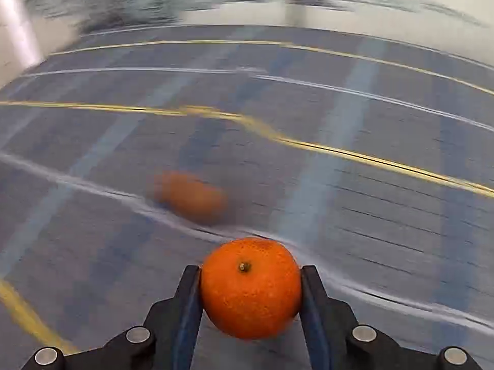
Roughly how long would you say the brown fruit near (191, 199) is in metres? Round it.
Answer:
around 0.05 m
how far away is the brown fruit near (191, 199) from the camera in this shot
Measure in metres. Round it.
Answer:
About 0.19 m.
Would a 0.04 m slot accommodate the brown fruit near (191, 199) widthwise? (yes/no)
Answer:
Yes
